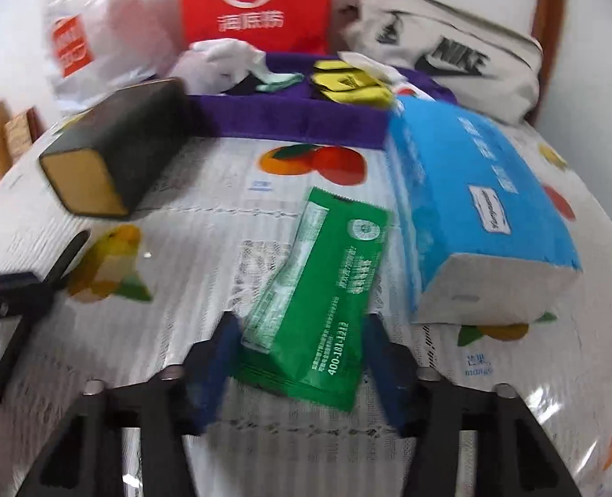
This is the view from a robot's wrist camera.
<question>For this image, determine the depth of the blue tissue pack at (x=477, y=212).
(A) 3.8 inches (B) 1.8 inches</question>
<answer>(A)</answer>
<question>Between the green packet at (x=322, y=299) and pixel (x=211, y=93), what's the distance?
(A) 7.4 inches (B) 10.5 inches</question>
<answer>(B)</answer>
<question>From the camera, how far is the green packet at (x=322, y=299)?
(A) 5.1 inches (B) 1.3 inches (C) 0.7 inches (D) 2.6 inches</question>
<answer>(A)</answer>
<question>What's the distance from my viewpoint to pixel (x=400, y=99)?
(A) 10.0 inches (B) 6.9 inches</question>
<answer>(B)</answer>
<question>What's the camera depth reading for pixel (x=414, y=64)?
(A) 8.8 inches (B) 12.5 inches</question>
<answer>(B)</answer>
